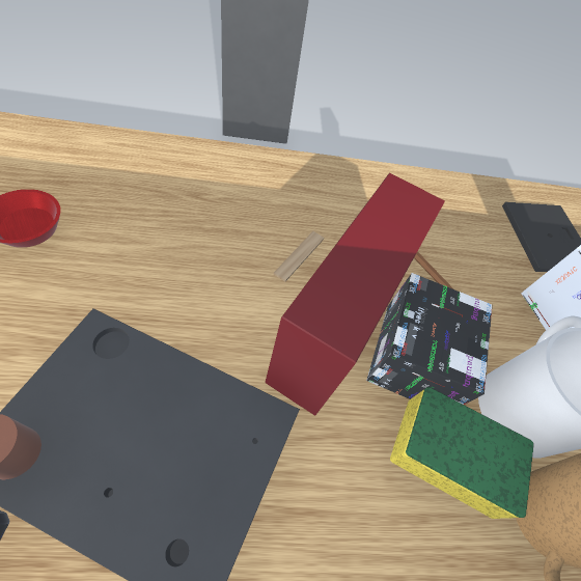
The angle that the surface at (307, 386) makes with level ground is 90 deg.
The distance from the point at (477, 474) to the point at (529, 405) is 7.1 centimeters.
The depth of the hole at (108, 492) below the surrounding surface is 1.1 centimeters.
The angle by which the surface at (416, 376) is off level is 90 deg.
